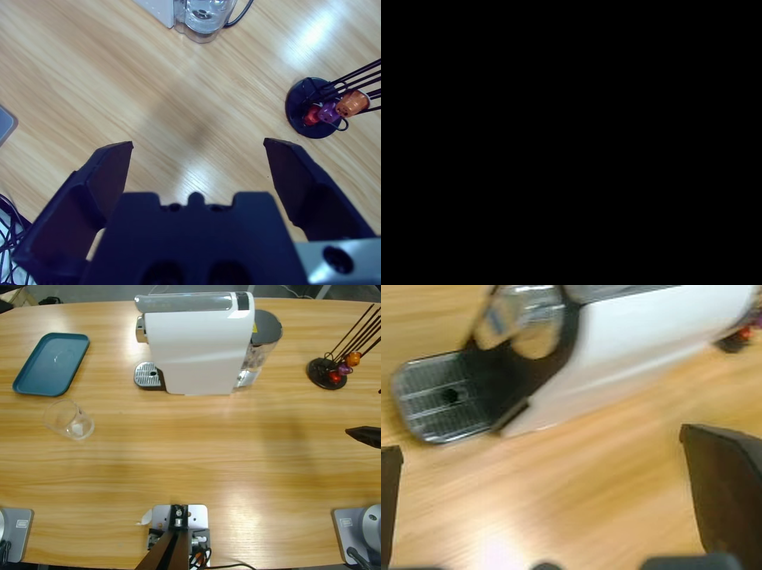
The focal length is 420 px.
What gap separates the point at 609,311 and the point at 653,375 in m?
0.17

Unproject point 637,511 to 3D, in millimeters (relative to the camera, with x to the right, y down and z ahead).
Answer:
(80, 102, 506)

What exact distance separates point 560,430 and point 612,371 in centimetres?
15.5

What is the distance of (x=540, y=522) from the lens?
433 mm

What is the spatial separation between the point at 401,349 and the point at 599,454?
247 mm

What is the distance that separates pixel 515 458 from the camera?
1.445 feet

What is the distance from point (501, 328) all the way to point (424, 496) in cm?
18.3

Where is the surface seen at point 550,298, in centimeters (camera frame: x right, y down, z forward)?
(-1.4, -8.1, 27.5)

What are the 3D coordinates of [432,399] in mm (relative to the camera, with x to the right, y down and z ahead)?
(-130, -26, 385)

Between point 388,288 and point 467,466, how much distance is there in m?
0.20

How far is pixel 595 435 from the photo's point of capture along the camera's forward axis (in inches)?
19.95

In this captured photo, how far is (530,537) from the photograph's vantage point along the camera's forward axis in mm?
421

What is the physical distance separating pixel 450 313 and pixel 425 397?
0.12 meters

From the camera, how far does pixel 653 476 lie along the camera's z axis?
53.6cm

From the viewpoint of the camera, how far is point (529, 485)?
0.44 metres

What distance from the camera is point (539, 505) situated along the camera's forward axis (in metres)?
0.44

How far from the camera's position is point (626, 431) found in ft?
1.76

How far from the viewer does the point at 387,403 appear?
1.266 feet
